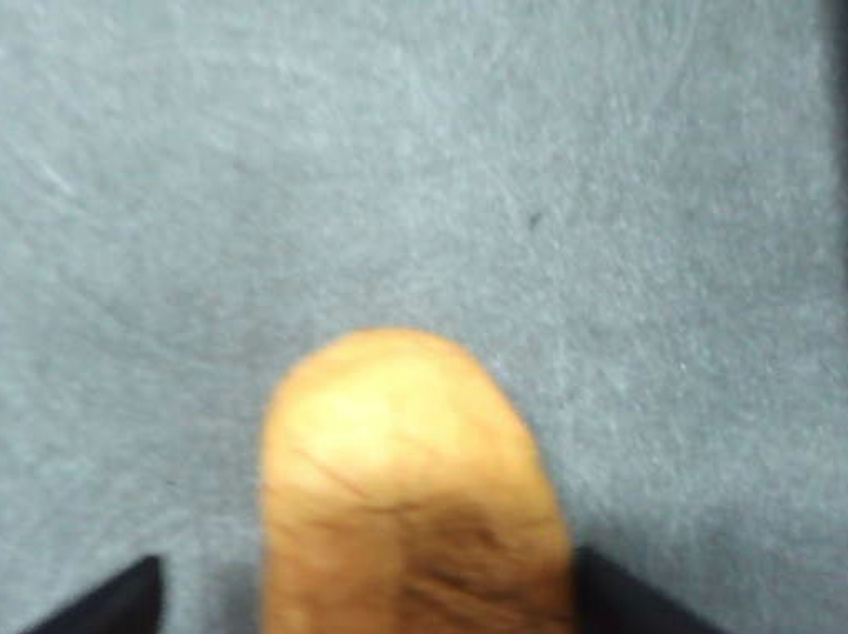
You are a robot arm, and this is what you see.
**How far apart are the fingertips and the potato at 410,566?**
0.5in

